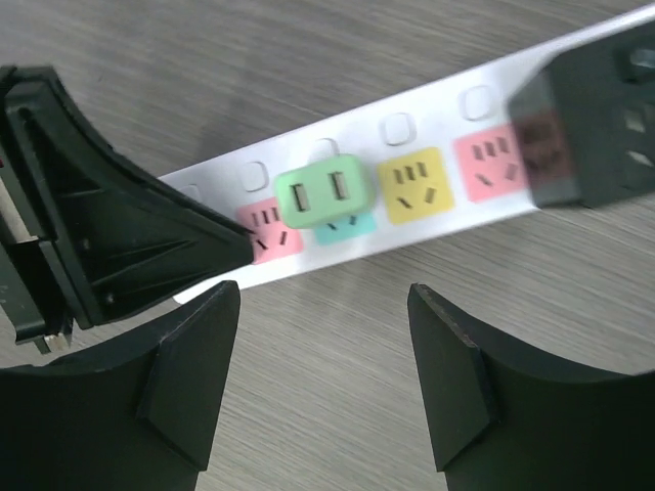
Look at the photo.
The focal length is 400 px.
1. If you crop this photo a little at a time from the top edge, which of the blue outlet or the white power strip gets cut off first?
The white power strip
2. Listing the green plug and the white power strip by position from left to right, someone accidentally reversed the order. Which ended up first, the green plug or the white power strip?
The white power strip
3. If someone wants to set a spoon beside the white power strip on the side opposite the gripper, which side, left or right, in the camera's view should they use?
Right
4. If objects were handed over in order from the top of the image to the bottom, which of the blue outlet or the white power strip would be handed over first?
The white power strip
